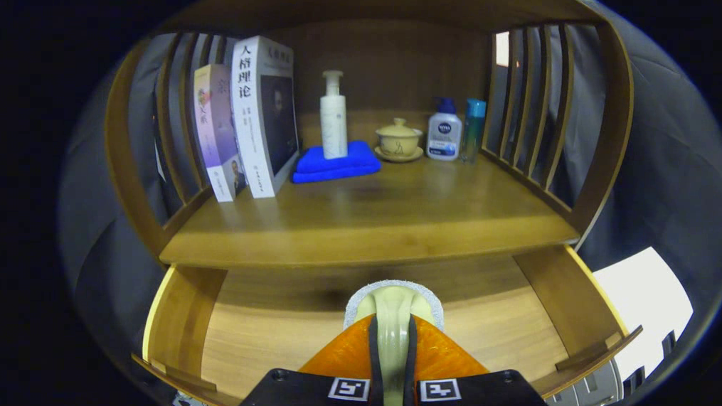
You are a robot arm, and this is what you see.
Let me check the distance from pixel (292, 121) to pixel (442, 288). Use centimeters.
39.9 cm

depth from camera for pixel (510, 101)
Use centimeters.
31.9 cm

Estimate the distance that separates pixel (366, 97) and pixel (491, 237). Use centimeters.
38.0 cm

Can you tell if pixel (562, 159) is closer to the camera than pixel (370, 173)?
no

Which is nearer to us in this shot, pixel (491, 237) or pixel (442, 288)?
pixel (491, 237)

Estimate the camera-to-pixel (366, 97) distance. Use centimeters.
42.5 cm

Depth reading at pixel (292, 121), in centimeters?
39.1 cm

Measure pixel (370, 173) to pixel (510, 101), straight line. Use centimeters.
29.9 cm

